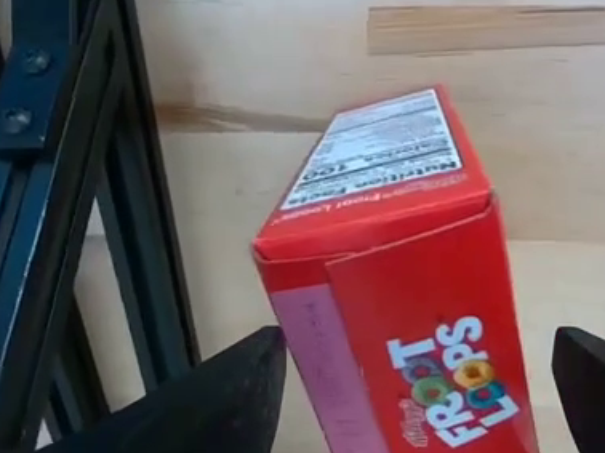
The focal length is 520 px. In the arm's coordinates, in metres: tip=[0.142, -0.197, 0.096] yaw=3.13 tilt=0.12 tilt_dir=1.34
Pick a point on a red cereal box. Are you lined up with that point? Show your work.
Red cereal box: pixel (400, 308)
Going straight down, the gripper lands at: (427, 352)
Error right in the picture ≈ -0.006 m
Error up in the picture ≈ 0.017 m
Picture right, in the arm's axes = (cos(yaw), sin(yaw)) = (cos(3.13), sin(3.13)) = (-1.000, 0.012)
Picture up, in the arm's axes = (-sin(yaw), cos(yaw)) = (-0.012, -1.000)
Move = error right * picture right + error up * picture up = -0.006 * (-1.000, 0.012) + 0.017 * (-0.012, -1.000) = (0.006, -0.017) m
Goal = tip + move = (0.142, -0.197) + (0.006, -0.017) = (0.148, -0.214) m
Length of the move = sqrt(0.006^2 + (-0.017)^2) = 0.018 m
Lined up (within 0.02 m)? 0.018 < 0.02, so yes
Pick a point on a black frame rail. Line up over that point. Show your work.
Black frame rail: pixel (26, 210)
Going straight down, the gripper lands at: (427, 352)
Error right in the picture ≈ -0.109 m
Error up in the picture ≈ 0.016 m
Picture right, in the arm's axes = (cos(yaw), sin(yaw)) = (cos(3.13), sin(3.13)) = (-1.000, 0.012)
Picture up, in the arm's axes = (-sin(yaw), cos(yaw)) = (-0.012, -1.000)
Move = error right * picture right + error up * picture up = -0.109 * (-1.000, 0.012) + 0.016 * (-0.012, -1.000) = (0.109, -0.017) m
Goal = tip + move = (0.142, -0.197) + (0.109, -0.017) = (0.251, -0.214) m
Length of the move = sqrt(0.109^2 + (-0.017)^2) = 0.110 m
Lined up already (within 0.02 m)? 0.110 >= 0.02, so no
